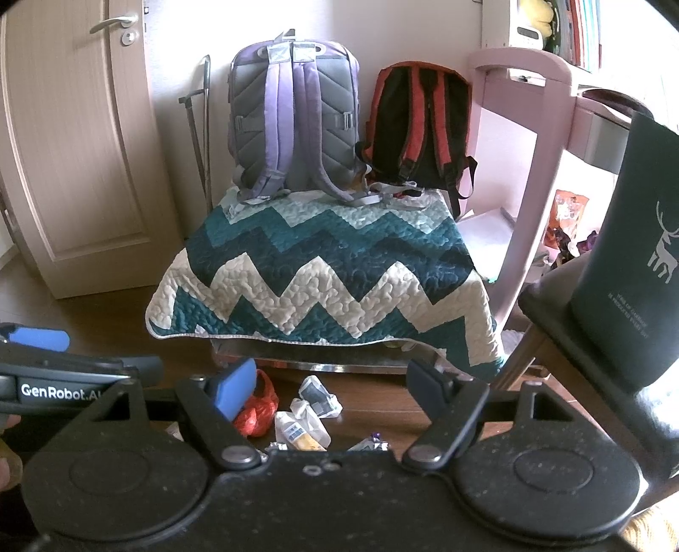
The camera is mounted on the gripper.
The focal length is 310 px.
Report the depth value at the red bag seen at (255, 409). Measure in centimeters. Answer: Close to 71.4 centimeters.
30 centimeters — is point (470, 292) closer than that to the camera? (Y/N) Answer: N
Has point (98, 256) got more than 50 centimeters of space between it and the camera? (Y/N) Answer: Y
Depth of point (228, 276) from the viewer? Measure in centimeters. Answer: 57.2 centimeters.
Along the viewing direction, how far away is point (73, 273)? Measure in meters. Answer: Roughly 1.013 meters.
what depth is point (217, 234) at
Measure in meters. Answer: Its depth is about 0.669 meters.
